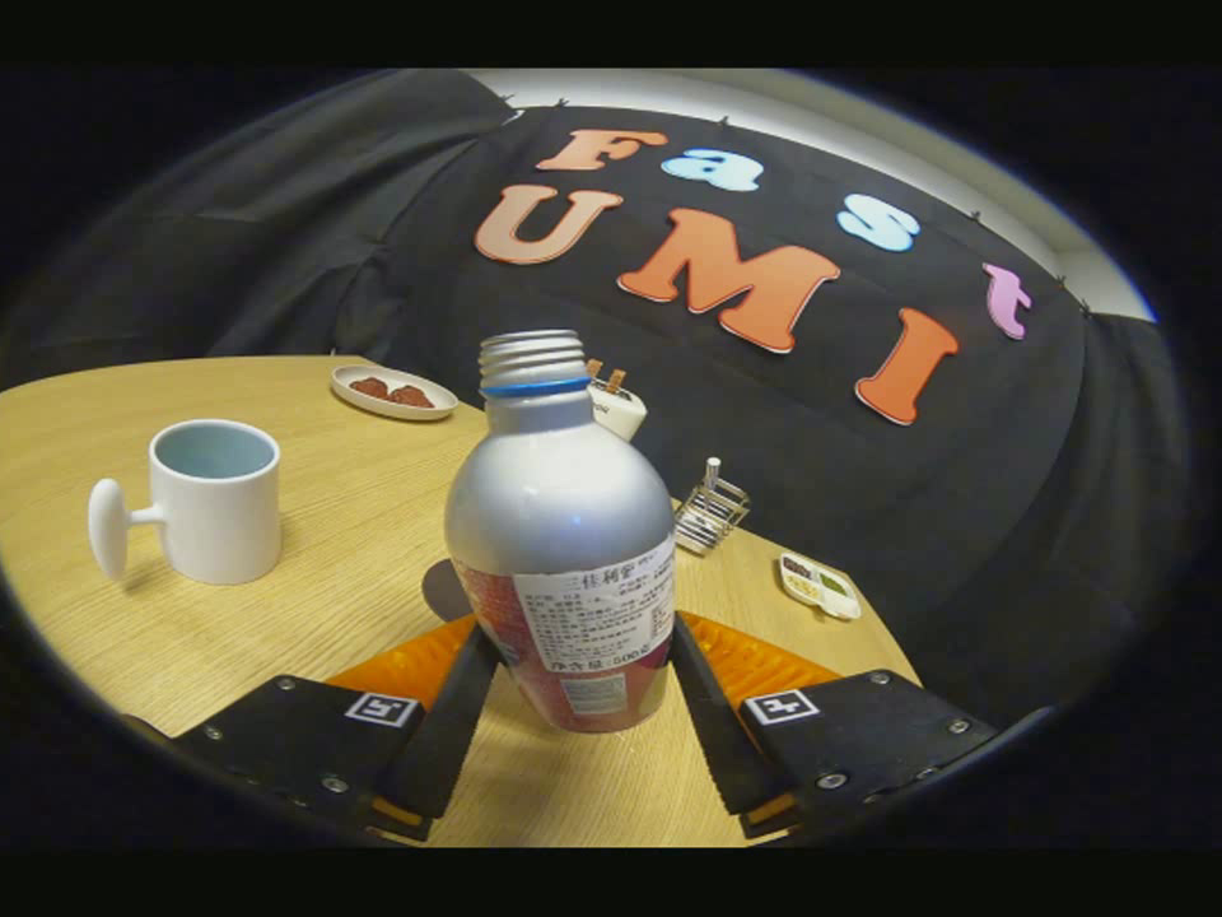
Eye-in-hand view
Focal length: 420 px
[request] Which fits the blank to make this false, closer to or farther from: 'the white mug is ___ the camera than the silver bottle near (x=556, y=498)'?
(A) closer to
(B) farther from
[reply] (A)
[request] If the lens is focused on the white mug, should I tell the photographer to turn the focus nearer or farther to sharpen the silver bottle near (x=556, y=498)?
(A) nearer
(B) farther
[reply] (A)
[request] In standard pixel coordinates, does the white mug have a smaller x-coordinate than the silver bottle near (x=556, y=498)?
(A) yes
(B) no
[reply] (A)
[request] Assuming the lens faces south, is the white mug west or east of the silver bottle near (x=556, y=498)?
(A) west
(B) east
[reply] (B)
